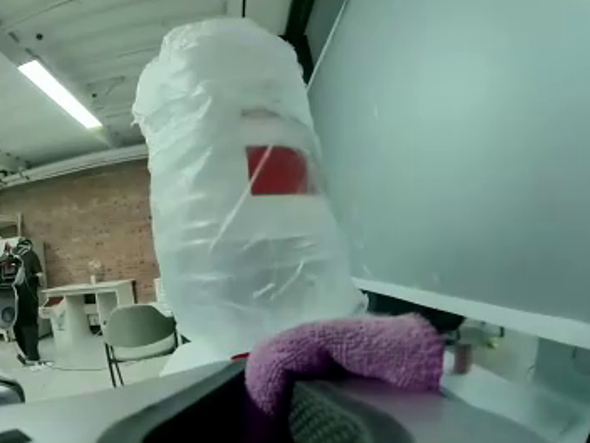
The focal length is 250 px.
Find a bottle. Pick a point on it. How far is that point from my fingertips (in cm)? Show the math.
Where the fingertips would meet: pixel (250, 351), depth ≈ 10.7 cm
Bottle: pixel (235, 215), depth ≈ 25.5 cm
Ahead = object depth − fingertip depth = 25.5 − 10.7 = 14.8 cm
Right of the fingertips ≈ -2.5 cm
Down from the fingertips ≈ -7.0 cm
Total distance = √(ahead² + right² + down²) = √(14.8² + (-2.5)² + (-7.0)²) = 16.6 cm
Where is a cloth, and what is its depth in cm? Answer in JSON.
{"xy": [314, 351], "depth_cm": 8.3}
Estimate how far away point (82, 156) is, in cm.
306.5
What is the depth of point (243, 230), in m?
0.255
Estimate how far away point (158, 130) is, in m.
0.274
